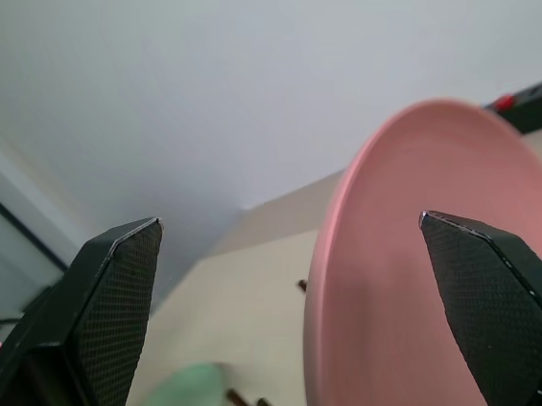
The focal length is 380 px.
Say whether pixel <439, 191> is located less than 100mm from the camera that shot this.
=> no
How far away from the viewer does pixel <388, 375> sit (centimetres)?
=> Close to 9.1cm.
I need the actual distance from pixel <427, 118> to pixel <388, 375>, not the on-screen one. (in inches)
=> Approximately 3.9in.
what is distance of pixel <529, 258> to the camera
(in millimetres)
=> That's 71mm.
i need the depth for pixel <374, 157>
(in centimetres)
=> About 12.1cm from the camera.
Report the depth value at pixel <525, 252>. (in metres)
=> 0.073m from the camera.
